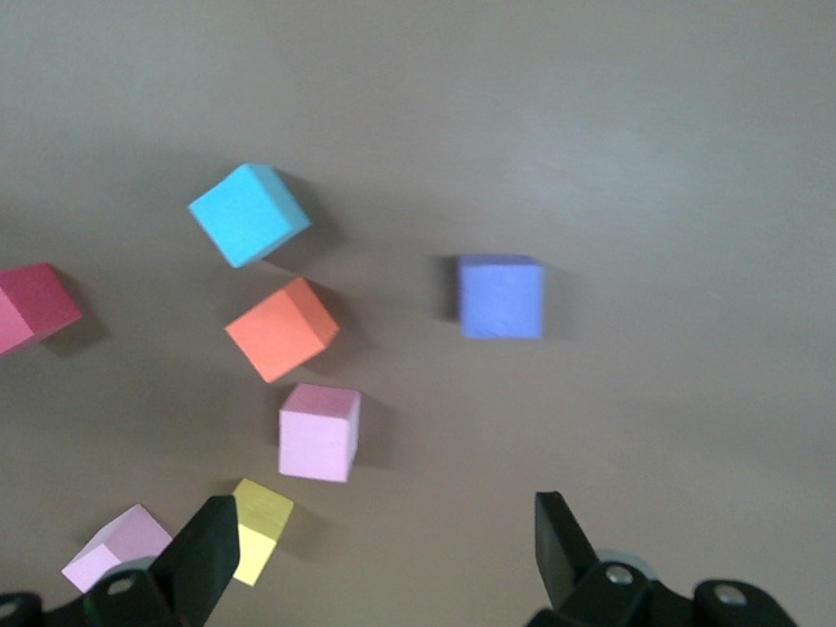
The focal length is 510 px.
> Compared with the left side of the image, does the right side show more or less of the orange block at pixel (289, 327)?
less
> Panning which way, left or right, would bring the light blue block at pixel (248, 214) through the centre of the view before it exits?
left
> If a level laser beam moves upward across the image from its bottom, which of the light blue block at pixel (248, 214) or the small pink block at pixel (320, 417) does it cross first?
the small pink block
> Which direction, right or left, would you tug the light blue block at pixel (248, 214) to get it nearer the middle of the image?
right
> If the robot turned its wrist camera as little as possible so that the orange block at pixel (289, 327) ended up dead centre, would it turn left or right?
left
